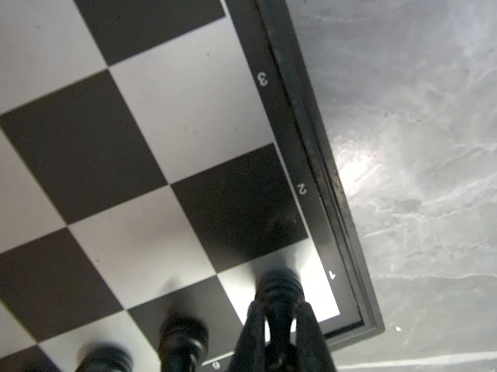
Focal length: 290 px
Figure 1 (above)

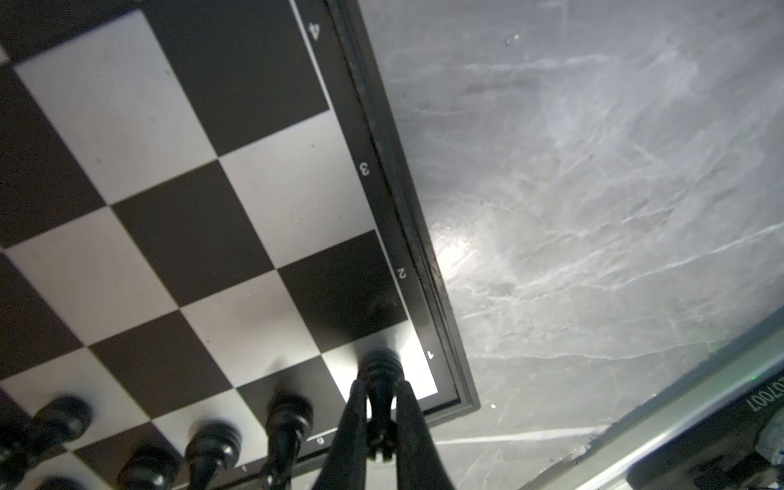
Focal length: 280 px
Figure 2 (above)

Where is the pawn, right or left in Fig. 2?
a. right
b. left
b. left
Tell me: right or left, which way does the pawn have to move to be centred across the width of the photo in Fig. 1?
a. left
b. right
b. right
